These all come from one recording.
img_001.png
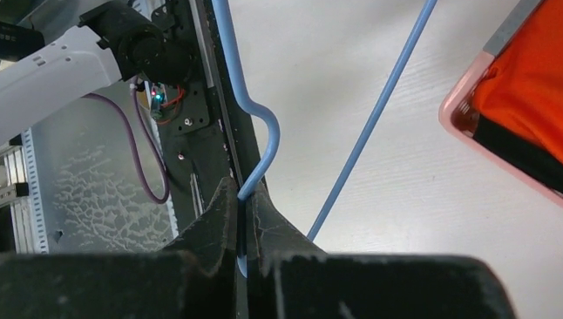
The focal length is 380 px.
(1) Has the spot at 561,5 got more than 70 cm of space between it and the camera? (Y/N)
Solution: N
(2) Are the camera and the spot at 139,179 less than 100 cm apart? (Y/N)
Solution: Y
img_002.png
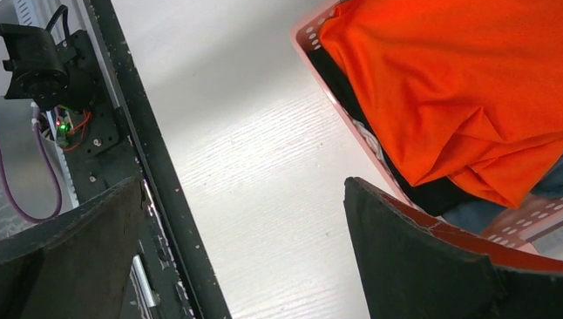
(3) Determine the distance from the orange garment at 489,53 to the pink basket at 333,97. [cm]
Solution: 13.4 cm
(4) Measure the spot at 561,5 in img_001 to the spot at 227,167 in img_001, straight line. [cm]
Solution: 37.2 cm
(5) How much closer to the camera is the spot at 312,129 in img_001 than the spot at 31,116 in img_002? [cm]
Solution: 11.0 cm
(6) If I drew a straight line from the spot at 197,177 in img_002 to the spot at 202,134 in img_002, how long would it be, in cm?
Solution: 5.7 cm
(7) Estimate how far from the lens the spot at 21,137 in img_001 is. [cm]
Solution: 73.3 cm
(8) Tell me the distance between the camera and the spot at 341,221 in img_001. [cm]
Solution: 44.2 cm
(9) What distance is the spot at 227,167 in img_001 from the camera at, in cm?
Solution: 50.5 cm
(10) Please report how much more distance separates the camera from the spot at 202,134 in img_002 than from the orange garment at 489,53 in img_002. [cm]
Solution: 17.1 cm
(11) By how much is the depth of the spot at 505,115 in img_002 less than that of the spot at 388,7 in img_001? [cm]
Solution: 8.0 cm
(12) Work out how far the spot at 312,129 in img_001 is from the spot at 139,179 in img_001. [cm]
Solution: 30.2 cm
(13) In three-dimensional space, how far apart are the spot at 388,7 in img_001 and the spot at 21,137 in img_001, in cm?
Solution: 74.2 cm
